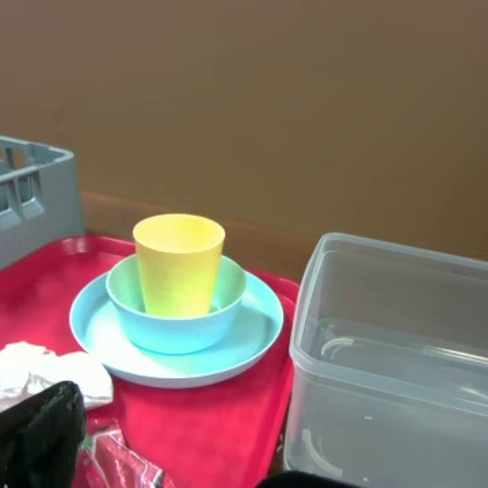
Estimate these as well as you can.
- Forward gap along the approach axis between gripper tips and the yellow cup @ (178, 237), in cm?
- 27.4cm
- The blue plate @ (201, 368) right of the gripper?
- no
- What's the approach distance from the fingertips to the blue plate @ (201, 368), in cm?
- 20.3cm
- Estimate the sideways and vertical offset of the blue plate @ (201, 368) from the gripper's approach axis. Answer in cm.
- 7.6cm to the left, 16.3cm down
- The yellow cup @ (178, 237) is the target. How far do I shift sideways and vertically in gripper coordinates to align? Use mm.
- 103mm to the left, 83mm down
